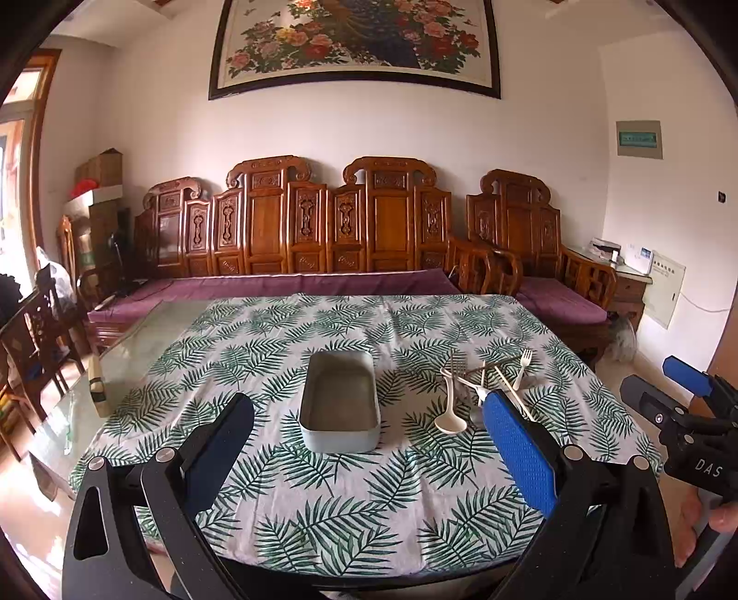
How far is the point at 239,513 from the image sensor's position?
0.925ft

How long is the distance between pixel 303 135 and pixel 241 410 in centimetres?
167.2

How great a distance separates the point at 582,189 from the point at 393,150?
1.403m

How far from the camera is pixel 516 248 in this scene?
1545 millimetres

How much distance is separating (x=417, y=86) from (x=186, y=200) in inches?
61.56

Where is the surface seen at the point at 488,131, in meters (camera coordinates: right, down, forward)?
(0.727, -1.109, 1.354)

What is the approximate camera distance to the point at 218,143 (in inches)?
52.24

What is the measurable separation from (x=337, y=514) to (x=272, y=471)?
118 millimetres

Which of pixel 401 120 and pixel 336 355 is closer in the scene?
pixel 336 355

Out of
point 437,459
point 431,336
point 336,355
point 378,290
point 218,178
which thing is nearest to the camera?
point 437,459

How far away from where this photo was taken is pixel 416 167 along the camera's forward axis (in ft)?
4.664

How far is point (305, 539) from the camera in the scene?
0.863 feet

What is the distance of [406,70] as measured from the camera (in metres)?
1.184

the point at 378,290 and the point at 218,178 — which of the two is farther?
the point at 218,178

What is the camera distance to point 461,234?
1.583 m

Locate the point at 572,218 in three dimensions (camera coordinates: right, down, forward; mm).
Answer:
(1443, -678, 1549)

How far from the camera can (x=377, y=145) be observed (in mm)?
1403
